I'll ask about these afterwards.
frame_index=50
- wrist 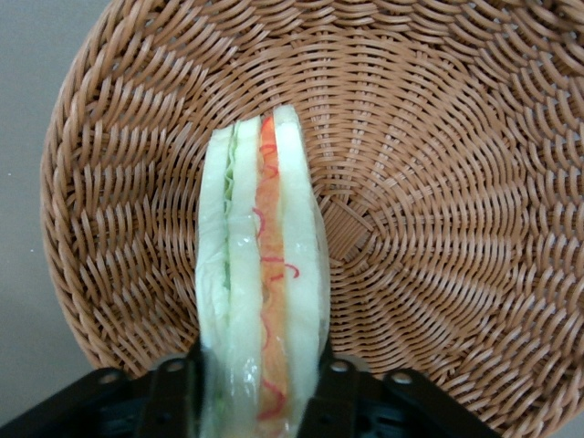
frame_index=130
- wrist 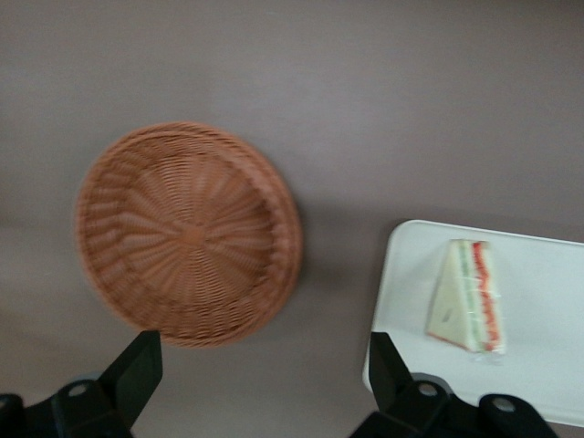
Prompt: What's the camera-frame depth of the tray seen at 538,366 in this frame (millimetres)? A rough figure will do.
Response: roughly 499 mm

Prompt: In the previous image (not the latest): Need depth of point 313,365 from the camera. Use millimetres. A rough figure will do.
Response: roughly 125 mm

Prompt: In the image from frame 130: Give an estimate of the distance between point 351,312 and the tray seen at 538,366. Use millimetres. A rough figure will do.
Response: roughly 276 mm

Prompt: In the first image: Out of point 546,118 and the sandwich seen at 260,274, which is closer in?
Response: the sandwich seen at 260,274

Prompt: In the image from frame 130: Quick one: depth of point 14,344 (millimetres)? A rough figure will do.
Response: roughly 554 mm

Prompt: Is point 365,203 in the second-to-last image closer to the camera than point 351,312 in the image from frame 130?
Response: yep

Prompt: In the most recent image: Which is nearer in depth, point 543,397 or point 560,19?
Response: point 560,19

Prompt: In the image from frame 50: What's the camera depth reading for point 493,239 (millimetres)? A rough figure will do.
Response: roughly 200 mm

